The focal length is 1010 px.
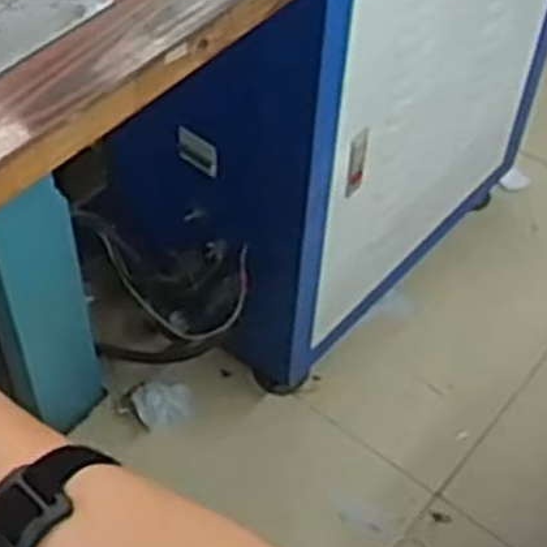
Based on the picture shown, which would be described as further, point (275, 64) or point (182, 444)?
point (182, 444)

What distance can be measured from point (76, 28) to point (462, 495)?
3.520ft

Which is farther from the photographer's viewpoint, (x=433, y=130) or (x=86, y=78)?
(x=433, y=130)

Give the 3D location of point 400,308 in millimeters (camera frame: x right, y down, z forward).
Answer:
(180, 48, 1482)

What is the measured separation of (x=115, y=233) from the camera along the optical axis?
123.5 centimetres

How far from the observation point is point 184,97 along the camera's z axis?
3.444ft

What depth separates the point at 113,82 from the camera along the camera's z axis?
1.830ft

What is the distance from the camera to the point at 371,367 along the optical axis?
1.401 meters

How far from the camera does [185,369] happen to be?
4.407 ft

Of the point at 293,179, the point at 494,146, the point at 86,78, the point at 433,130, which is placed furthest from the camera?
the point at 494,146

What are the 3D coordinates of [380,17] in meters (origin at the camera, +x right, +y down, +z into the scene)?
(0.107, -0.256, 1.006)

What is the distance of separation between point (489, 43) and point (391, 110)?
0.194 metres

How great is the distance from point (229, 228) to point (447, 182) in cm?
36.6

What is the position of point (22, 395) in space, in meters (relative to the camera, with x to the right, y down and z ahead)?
(-0.294, 0.143, 1.167)

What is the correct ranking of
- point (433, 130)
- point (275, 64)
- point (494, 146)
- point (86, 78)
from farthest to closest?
point (494, 146)
point (433, 130)
point (275, 64)
point (86, 78)

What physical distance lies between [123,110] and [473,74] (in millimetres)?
749

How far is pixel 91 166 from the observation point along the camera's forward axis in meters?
1.194

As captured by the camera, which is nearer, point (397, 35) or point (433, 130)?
point (397, 35)

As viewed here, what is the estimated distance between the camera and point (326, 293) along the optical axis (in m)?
1.245

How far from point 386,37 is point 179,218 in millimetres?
324

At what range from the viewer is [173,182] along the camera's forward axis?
1147mm

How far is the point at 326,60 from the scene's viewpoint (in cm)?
88.6

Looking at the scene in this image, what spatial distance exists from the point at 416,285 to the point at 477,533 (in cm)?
38.4
